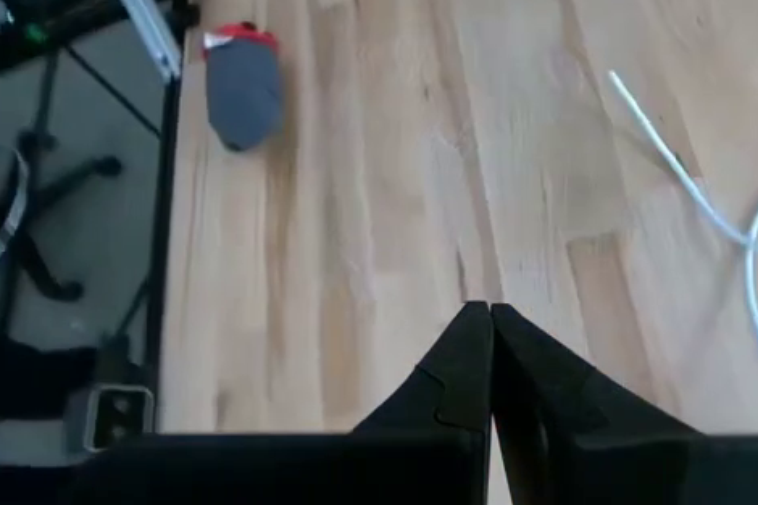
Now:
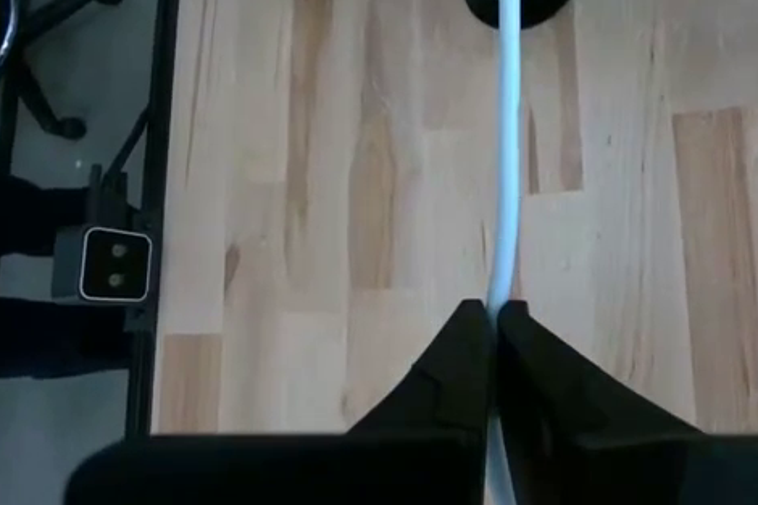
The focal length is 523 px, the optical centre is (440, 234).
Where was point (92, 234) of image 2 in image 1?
[102, 394]
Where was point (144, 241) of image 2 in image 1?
[144, 394]
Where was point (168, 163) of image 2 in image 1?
[165, 323]
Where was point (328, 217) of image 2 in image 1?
[302, 355]
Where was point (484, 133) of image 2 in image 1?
[423, 272]
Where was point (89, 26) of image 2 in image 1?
[90, 197]
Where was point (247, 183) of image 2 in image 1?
[233, 333]
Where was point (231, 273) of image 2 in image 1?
[221, 415]
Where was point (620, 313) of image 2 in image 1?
hidden
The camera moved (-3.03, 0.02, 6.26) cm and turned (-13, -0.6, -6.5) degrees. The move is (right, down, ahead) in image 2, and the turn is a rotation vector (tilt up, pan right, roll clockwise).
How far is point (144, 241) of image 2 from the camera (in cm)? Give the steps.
Match in image 1: (144, 394)
Lens distortion: small
Without the rotation = (144, 394) rotated by (13, 0.6, 6.5) degrees = (152, 238)
Parallax in x = 152 - 144 = 8 px, too small to triangulate
Estimated depth ≈ 32.9 cm
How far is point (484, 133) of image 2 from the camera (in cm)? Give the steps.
Match in image 1: (423, 272)
Lens distortion: small
Without the rotation = (423, 272) rotated by (13, 0.6, 6.5) degrees = (431, 151)
Parallax in x = 431 - 484 = -53 px
Pixels from centre = 431 - 440 = -9 px
Depth = (focal length · move right - pixels from centre · move ahead) / parallax = (523 · (-3.03) - (-9) · 6.26) / (-53) = (-1584.69 - (-56.34)) / (-53) = -1528.35 / (-53) = 28.8 cm
